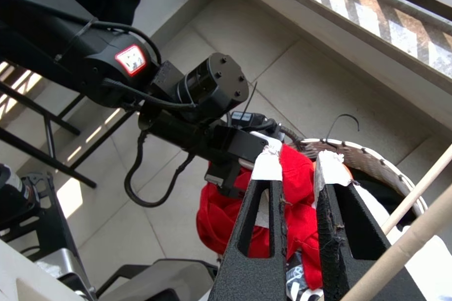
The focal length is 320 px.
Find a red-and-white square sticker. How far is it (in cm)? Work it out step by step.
Pixel: (129, 59)
Endpoints: (125, 49), (140, 70)
Span in pixels = √((140 - 125)² + (70 - 49)²) = 26 px
Real span ≈ 2.3 cm
Depth = focal length · real span / span in pixels = 320 · 2.3 / 26 = 28.3 cm
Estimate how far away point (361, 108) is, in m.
0.933
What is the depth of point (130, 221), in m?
1.177
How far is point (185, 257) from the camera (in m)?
1.017
